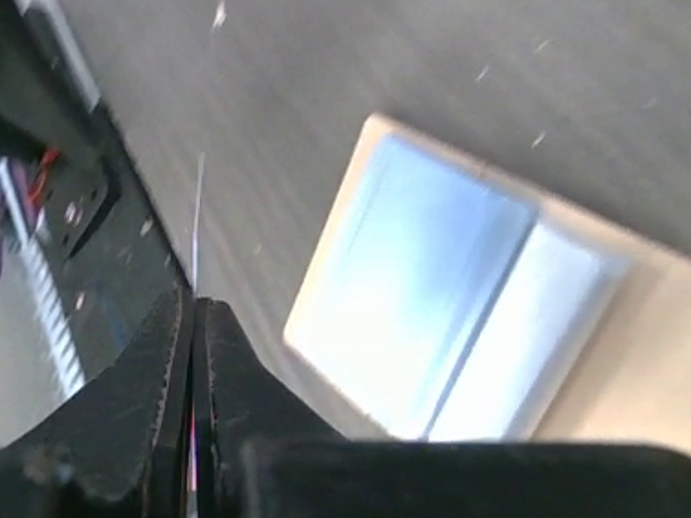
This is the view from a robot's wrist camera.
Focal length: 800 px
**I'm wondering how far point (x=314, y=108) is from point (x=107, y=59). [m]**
0.195 m

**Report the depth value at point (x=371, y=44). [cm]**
33.2 cm

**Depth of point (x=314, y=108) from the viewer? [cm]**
35.0 cm

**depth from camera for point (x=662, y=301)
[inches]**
9.8 in

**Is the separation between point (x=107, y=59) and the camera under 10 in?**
no

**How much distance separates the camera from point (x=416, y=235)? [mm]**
299 mm

